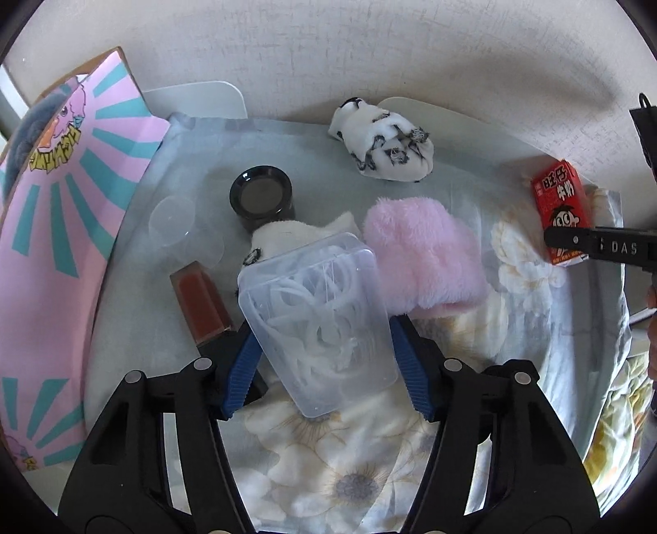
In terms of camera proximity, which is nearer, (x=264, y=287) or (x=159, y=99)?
(x=264, y=287)

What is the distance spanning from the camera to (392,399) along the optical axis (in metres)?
0.133

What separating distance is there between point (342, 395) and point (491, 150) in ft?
0.771

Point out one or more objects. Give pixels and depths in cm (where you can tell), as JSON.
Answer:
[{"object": "floral cloth", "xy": [329, 463], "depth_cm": 11.4}, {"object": "clear plastic box", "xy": [318, 324]}]

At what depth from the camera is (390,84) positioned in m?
0.154

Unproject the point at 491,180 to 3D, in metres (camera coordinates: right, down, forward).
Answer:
(0.152, -0.071, 0.191)

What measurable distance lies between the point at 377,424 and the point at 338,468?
3.8 cm

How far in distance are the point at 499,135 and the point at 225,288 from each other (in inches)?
9.99

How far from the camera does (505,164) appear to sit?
19.2 centimetres

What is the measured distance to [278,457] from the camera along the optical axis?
0.386ft

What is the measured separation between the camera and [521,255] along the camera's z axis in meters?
0.170

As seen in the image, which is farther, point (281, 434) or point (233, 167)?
point (233, 167)

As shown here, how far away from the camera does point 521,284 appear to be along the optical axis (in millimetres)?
161

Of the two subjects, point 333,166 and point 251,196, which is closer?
point 251,196

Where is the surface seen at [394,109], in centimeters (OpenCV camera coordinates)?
(5.4, -11.9, 17.2)

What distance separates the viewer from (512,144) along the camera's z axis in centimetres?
17.1

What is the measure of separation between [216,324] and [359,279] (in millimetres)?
83

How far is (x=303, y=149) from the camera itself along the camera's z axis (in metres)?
0.186
